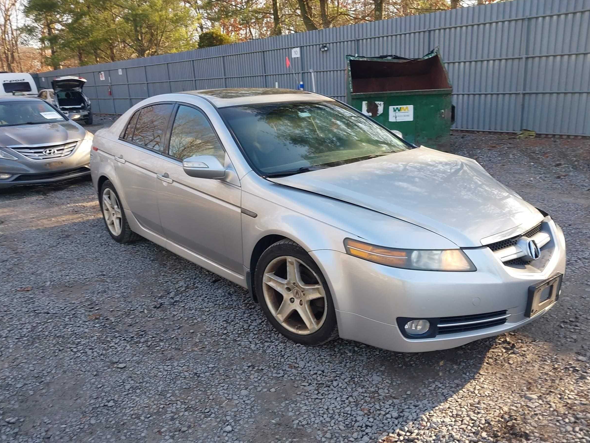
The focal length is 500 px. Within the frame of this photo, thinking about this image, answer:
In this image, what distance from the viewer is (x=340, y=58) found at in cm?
1394

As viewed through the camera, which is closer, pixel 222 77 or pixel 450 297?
pixel 450 297

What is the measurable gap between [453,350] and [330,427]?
42.1 inches

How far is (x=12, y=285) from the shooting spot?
4.67 m

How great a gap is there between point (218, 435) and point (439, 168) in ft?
7.75

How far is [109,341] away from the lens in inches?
140

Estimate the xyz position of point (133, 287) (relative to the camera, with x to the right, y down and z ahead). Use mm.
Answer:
(-1443, 590, 4493)

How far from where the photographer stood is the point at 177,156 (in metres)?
4.22

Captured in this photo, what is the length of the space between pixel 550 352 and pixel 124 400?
2.59 metres

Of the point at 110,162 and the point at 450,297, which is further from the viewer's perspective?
the point at 110,162

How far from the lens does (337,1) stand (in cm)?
2249

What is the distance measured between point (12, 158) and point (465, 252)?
25.2ft

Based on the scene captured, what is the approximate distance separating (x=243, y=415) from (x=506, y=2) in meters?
10.6

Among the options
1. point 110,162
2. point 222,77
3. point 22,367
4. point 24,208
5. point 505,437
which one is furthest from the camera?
point 222,77

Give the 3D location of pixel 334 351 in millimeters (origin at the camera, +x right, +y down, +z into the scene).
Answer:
(256, 851, 3286)

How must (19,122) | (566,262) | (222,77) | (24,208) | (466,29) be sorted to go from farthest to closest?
(222,77), (466,29), (19,122), (24,208), (566,262)

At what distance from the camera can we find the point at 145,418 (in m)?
2.72

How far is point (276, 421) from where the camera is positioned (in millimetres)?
2661

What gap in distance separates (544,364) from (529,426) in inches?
24.8

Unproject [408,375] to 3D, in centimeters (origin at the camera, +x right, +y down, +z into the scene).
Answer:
(67, 92, 300)

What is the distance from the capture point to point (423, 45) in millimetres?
11971

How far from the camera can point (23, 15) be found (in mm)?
34181

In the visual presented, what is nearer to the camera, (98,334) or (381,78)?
(98,334)
